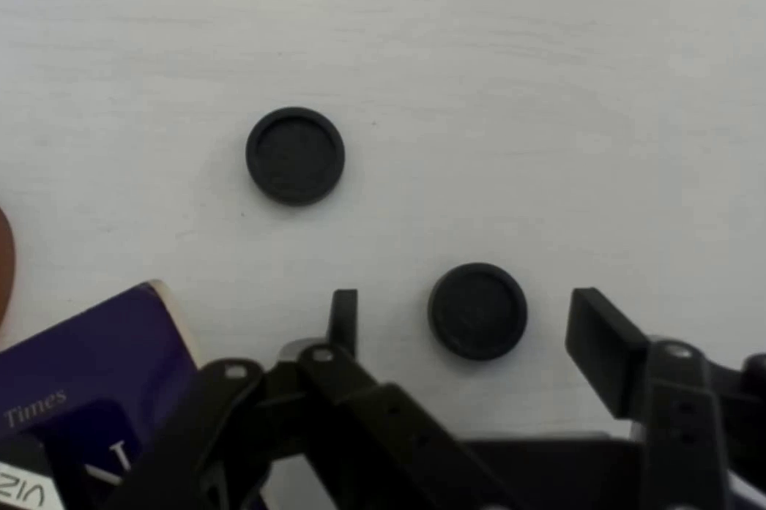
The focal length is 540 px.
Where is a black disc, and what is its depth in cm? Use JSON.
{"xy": [295, 153], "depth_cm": 17.1}
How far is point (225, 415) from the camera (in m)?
0.099
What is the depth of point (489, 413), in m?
0.171
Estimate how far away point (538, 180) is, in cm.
18.4
